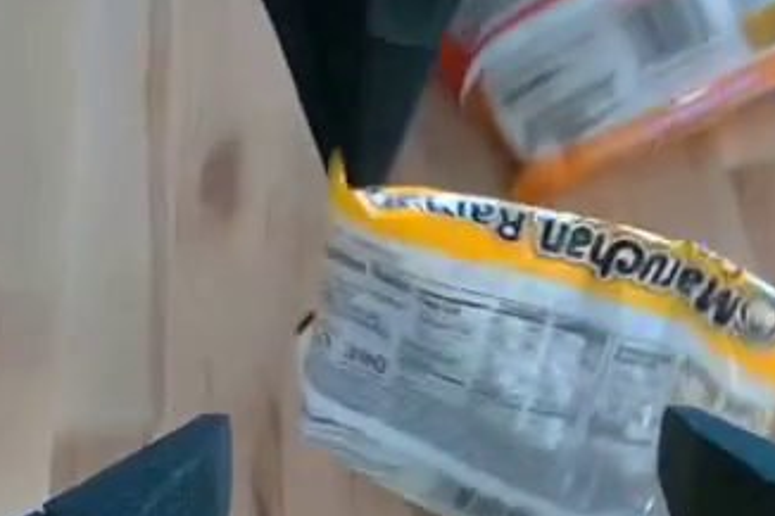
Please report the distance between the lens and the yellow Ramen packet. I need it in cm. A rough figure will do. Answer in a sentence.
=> I'd say 18 cm.
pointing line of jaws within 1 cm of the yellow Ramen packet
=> no
